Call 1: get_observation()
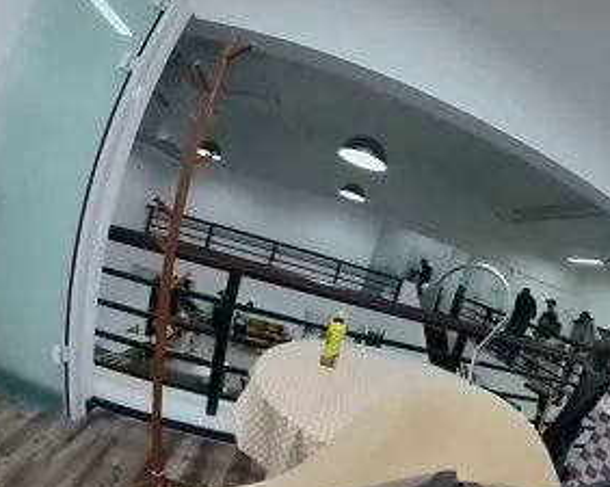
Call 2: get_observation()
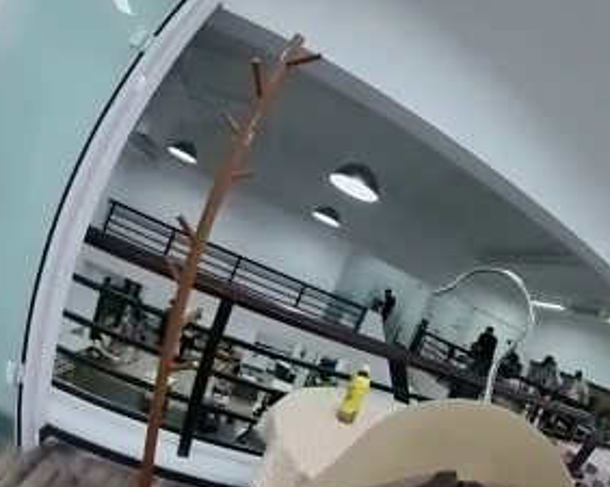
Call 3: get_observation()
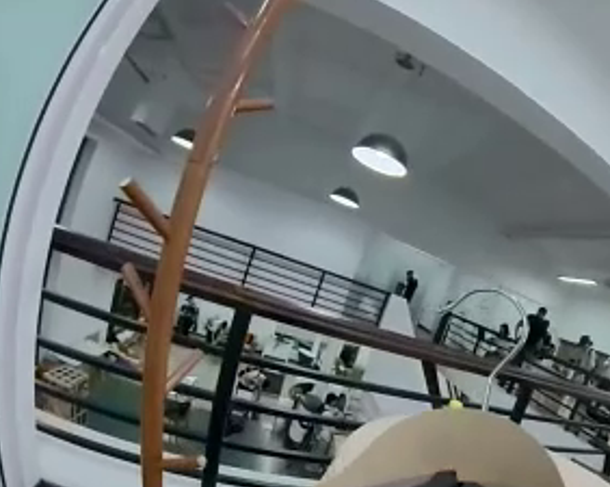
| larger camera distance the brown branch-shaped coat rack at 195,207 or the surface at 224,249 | the surface at 224,249 |
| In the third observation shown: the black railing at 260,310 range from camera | 3.9 ft |
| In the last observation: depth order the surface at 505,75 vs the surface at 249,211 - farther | the surface at 249,211 |
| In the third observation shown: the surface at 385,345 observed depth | 4.0 ft |
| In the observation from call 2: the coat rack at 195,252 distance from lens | 2.9 ft |
